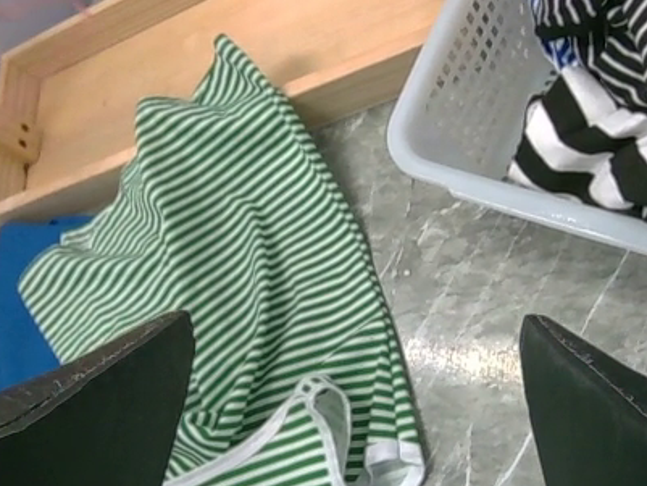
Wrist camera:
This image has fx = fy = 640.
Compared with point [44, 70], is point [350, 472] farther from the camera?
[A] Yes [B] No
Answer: B
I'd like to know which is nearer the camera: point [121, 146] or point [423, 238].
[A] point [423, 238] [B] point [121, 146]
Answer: A
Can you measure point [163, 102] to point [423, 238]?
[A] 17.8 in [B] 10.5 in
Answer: B
